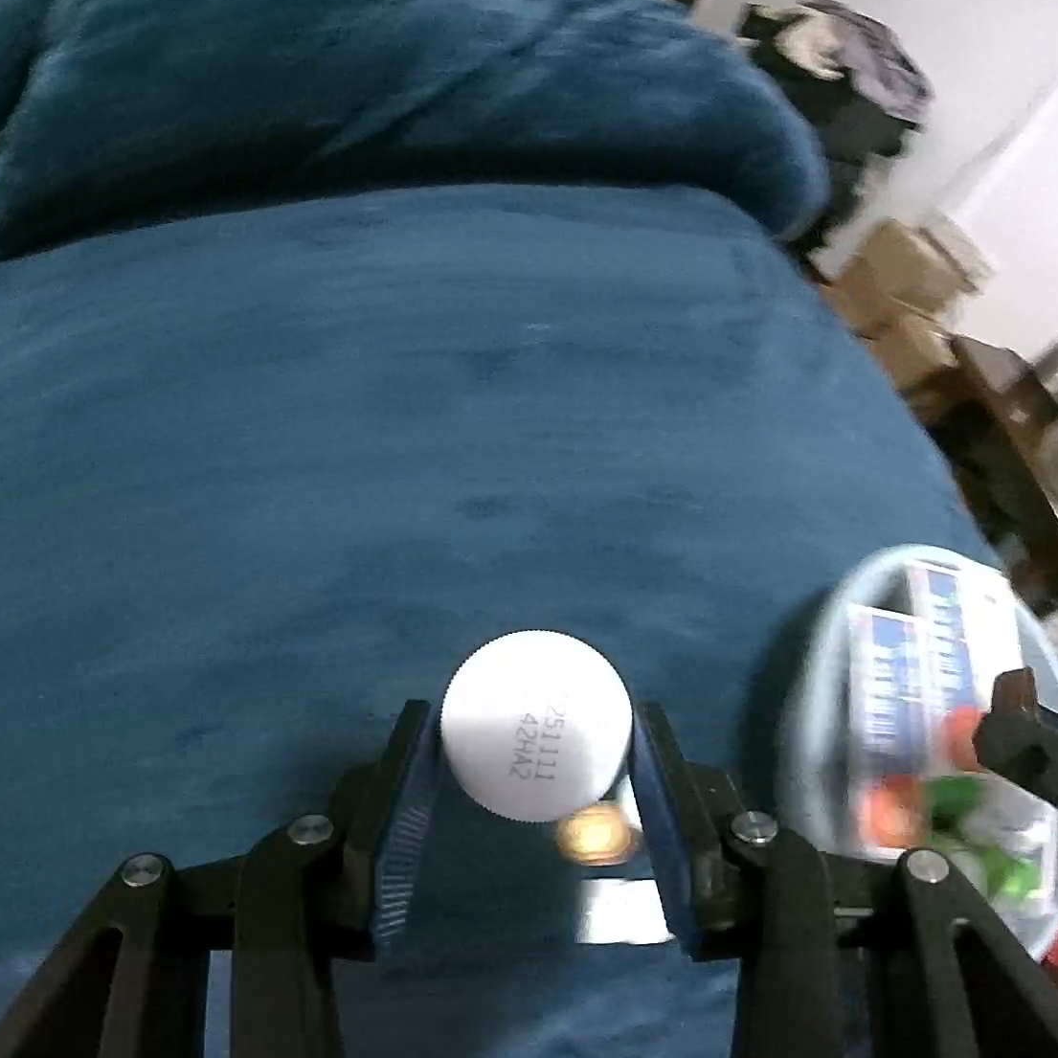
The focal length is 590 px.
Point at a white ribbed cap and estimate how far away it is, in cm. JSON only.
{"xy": [536, 739], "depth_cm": 10.3}
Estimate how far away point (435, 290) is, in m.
0.38
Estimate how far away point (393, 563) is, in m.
0.28
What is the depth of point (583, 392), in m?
0.37
